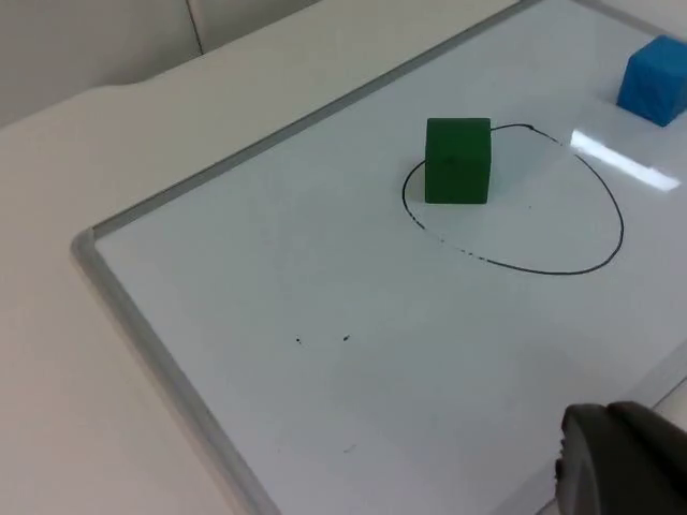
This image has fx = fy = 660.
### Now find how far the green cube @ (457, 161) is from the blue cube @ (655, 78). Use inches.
7.8 in

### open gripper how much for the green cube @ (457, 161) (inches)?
1.9 in

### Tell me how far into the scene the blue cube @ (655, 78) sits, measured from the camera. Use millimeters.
559 mm

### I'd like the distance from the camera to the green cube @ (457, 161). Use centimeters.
50.6 cm

